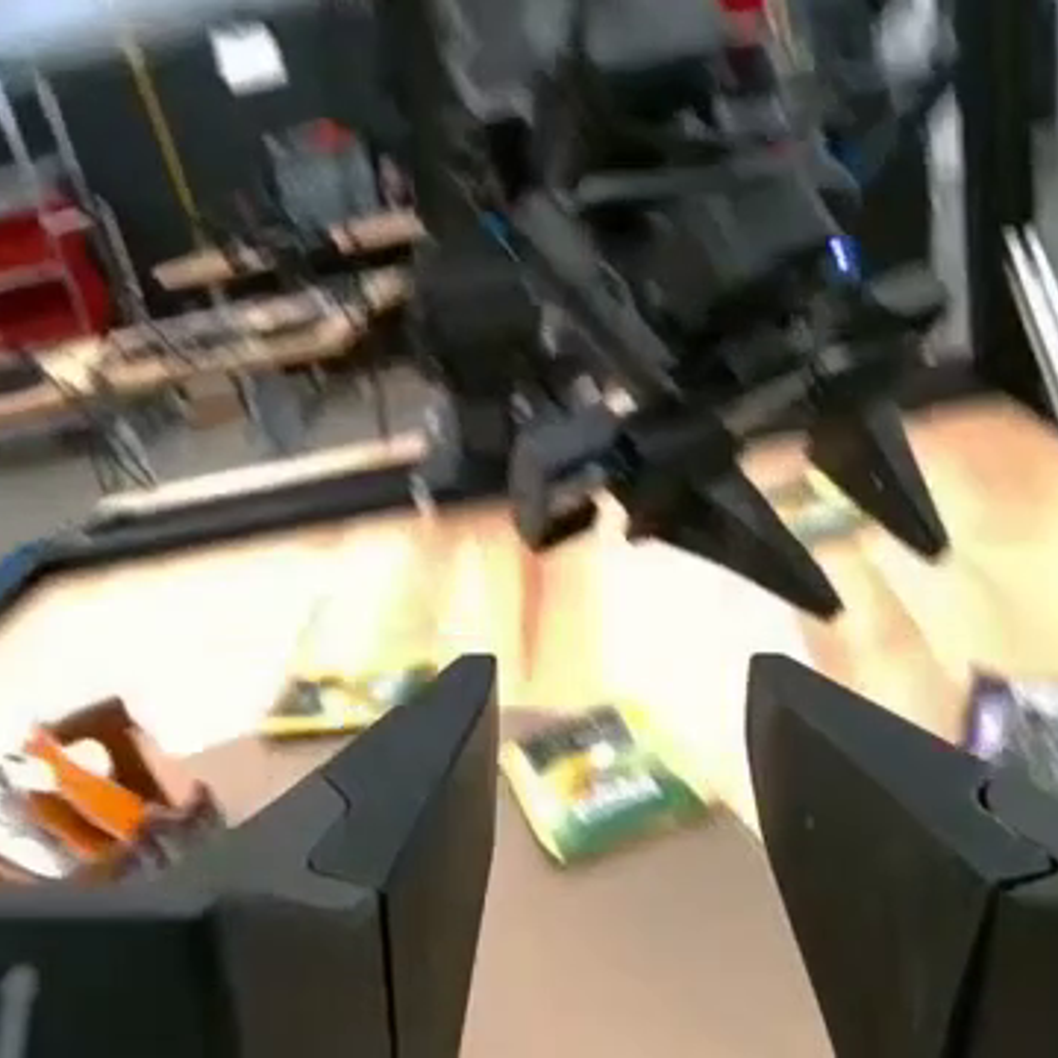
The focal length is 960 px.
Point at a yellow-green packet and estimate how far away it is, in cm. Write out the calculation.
Location: (601, 792)
Opposite edges: (523, 808), (661, 758)
Span in pixels = sqrt((661 - 523)^2 + (808 - 758)^2) = 147 px
Real span ≈ 5.7 cm
Distance from the camera = focal length * real span / span in pixels = 960 * 5.7 / 147 = 37.2 cm
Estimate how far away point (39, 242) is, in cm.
398.9
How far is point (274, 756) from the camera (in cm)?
44.0
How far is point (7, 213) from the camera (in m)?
3.947
